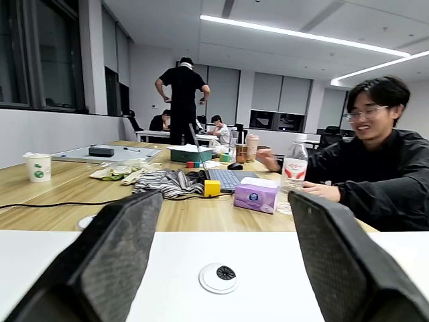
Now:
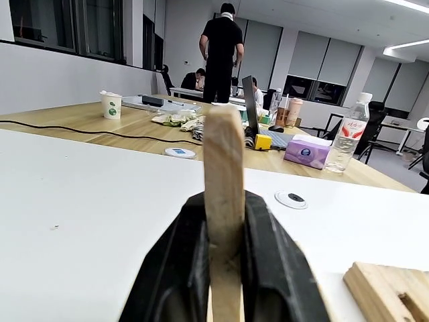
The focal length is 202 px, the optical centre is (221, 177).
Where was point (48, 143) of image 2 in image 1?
out of view
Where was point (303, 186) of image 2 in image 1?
[242, 248]
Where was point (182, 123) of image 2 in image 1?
[126, 175]
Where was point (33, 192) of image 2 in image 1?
out of view
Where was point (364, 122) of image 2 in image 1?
[304, 161]
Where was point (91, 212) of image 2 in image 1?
out of view
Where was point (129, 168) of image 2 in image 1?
[9, 263]
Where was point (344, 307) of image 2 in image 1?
out of view
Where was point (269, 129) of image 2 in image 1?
[228, 167]
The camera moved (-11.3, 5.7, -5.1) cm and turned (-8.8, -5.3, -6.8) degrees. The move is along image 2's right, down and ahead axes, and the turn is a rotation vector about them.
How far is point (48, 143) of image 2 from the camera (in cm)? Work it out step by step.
Match in image 1: out of view, so can't triangulate
Depth ≈ 40.2 cm
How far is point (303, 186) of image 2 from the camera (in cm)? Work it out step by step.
Match in image 1: (242, 248)
Lens distortion: small
Corrected for the turn = (242, 248) rotated by (8.8, 5.3, 6.8) degrees = (253, 218)
Shift in x = 253 - 303 = -50 px
Pixels from centre = 253 - 221 = 32 px
Depth = (focal length × move right - pixels from centre × move ahead) / shift = (202 × (-11.3) - 32 × (-5.1)) / (-50) = (-2282.6 - (-163.2)) / (-50) = -2119.4 / (-50) = 42.4 cm
